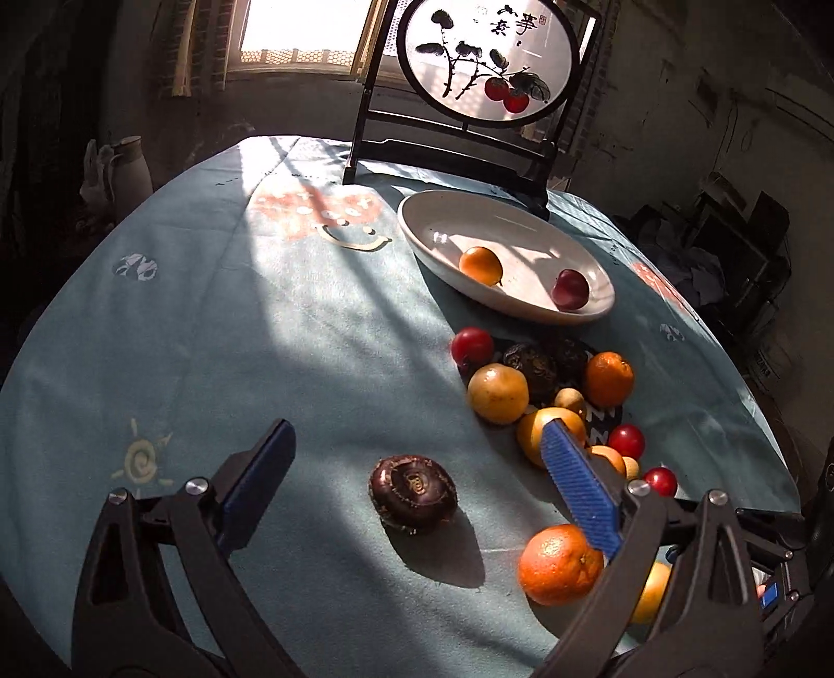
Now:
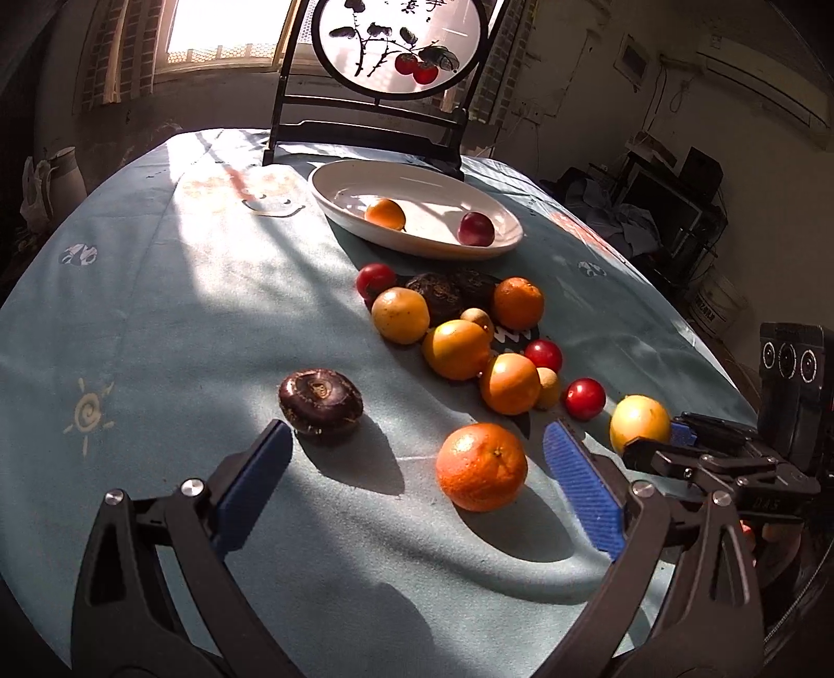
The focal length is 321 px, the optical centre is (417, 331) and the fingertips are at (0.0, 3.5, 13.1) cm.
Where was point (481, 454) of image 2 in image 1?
[569, 562]
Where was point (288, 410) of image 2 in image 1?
[381, 506]
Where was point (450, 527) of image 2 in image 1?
[520, 618]
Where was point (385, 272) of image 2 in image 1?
[484, 339]
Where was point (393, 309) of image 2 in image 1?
[496, 392]
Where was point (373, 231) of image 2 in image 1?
[469, 285]
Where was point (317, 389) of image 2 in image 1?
[412, 483]
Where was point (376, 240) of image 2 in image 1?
[471, 294]
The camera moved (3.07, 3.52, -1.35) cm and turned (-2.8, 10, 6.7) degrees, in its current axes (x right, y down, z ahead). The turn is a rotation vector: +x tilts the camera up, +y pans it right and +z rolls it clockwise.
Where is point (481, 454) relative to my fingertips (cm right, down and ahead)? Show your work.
Same point in image 1: (569, 562)
Lens distortion: too large to triangulate
Estimated depth ≈ 13.2 cm
Right of the camera ≈ 2.8 cm
Down from the camera ≈ 5.4 cm
Offset = (right, down, depth) − fingertips = (2.8, 5.4, 13.2) − (0.0, 3.5, 13.1) = (2.8, 1.9, 0.1) cm
Would the fingertips close on that exact spot? no
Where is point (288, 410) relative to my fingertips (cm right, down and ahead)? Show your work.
Same point in image 1: (381, 506)
Lens distortion: too large to triangulate
Estimated depth ≈ 13.5 cm
Right of the camera ≈ -5.9 cm
Down from the camera ≈ 3.6 cm
Offset = (right, down, depth) − fingertips = (-5.9, 3.6, 13.5) − (0.0, 3.5, 13.1) = (-5.9, 0.1, 0.4) cm
Would the fingertips close on that exact spot? no
